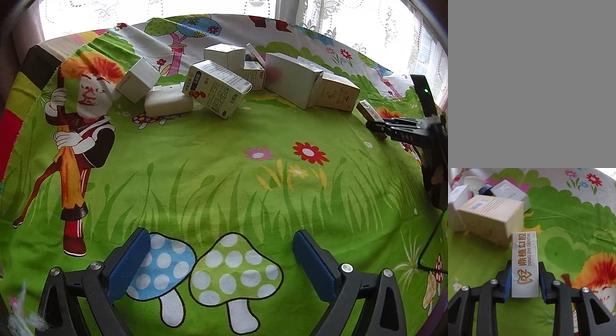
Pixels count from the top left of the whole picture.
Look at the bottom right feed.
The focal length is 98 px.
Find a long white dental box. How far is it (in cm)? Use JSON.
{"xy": [525, 263], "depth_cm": 11.0}
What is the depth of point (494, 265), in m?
0.127
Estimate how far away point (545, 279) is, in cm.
8.5
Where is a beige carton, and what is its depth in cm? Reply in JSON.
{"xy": [492, 219], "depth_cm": 10.9}
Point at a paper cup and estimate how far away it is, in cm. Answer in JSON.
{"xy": [473, 182], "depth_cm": 20.6}
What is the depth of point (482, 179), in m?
0.239
